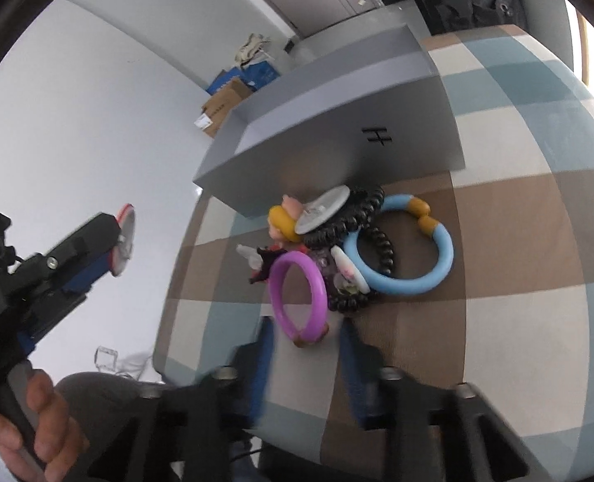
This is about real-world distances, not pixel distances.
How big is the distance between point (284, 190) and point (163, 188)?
1.004m

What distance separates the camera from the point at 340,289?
0.421ft

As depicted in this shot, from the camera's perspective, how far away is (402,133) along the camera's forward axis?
0.112 meters

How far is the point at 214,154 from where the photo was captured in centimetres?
20.4

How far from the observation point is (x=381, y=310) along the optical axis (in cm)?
11.7

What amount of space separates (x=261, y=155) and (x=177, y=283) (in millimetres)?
191

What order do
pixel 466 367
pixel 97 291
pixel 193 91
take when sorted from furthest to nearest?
1. pixel 193 91
2. pixel 97 291
3. pixel 466 367

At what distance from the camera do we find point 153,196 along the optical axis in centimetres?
94.4

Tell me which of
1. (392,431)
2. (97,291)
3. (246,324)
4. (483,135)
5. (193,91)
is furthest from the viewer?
(193,91)

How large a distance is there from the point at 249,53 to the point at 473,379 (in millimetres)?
1569

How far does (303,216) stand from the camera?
0.534 ft

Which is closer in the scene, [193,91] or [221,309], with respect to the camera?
[221,309]

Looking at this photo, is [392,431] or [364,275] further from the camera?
[364,275]

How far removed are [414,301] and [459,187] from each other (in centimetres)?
6.8

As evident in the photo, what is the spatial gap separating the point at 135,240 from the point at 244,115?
2.896 feet

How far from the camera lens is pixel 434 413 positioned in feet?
0.185

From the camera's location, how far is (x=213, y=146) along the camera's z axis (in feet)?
0.667

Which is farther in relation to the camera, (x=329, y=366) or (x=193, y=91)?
(x=193, y=91)

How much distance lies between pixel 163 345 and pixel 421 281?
259 millimetres

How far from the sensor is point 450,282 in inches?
3.98

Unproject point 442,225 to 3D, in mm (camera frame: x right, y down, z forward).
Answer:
(70, -9, 109)

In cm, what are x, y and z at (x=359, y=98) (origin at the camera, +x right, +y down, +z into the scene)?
(2.8, -6.5, 10.0)

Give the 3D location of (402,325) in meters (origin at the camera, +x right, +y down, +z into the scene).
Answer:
(0.049, 0.039, 0.107)
